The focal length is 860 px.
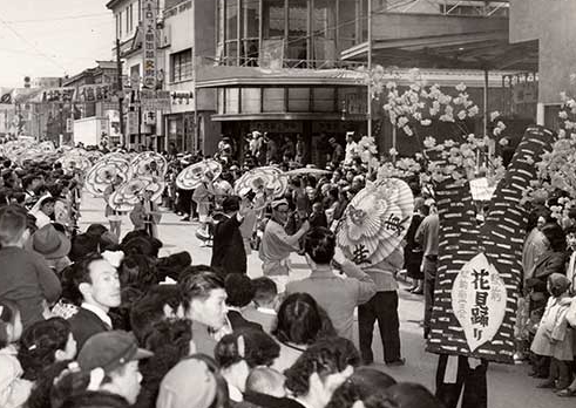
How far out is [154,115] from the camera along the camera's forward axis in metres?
25.9

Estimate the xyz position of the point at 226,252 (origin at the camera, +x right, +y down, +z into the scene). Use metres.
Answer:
(-0.66, 0.53, 9.29)

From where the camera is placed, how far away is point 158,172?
15.2 meters

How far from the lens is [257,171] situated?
12475 millimetres

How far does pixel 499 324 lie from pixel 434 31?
27.4ft

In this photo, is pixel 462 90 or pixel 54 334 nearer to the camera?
pixel 54 334

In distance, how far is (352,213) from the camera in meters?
7.16

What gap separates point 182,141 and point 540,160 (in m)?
20.0

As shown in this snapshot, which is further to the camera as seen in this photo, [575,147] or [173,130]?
[173,130]

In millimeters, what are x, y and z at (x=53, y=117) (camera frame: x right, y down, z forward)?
(-14389, -5290, 52505)

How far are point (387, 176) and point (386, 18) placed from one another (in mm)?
6332

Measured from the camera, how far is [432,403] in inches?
135

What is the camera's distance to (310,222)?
465 inches

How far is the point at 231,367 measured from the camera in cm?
406

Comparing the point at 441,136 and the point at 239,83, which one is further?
the point at 239,83

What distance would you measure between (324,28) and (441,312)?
1024 centimetres

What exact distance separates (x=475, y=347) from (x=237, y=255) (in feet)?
13.2

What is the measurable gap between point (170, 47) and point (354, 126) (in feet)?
26.5

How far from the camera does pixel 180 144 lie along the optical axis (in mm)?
24835

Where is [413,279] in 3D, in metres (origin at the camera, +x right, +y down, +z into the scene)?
(1.74, 1.05, 12.00)

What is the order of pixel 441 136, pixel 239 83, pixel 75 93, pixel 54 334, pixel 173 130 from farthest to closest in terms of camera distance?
pixel 75 93
pixel 173 130
pixel 239 83
pixel 441 136
pixel 54 334

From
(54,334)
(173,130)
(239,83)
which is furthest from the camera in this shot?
(173,130)

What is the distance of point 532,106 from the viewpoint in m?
12.0
